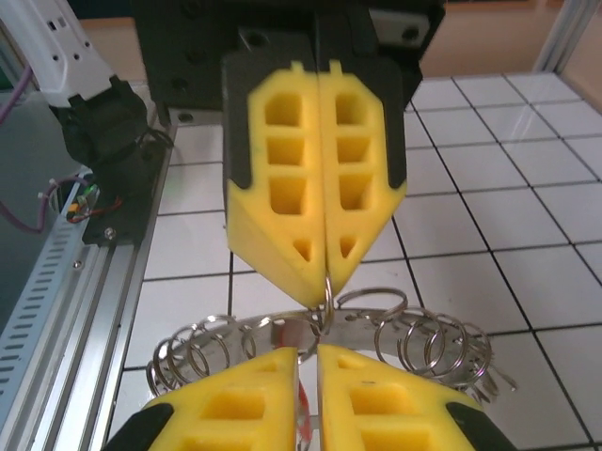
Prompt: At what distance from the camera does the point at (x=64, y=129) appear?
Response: The distance from the camera to the point at (x=64, y=129) is 39.6 cm.

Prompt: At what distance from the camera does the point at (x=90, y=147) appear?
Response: The distance from the camera to the point at (x=90, y=147) is 40.3 cm.

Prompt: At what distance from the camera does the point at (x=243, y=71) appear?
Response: The distance from the camera to the point at (x=243, y=71) is 9.9 cm.

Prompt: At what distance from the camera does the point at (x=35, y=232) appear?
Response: The distance from the camera to the point at (x=35, y=232) is 40.1 cm.

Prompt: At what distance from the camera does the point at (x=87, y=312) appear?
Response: The distance from the camera to the point at (x=87, y=312) is 38.7 cm.

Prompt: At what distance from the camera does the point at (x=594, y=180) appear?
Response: The distance from the camera to the point at (x=594, y=180) is 50.6 cm.

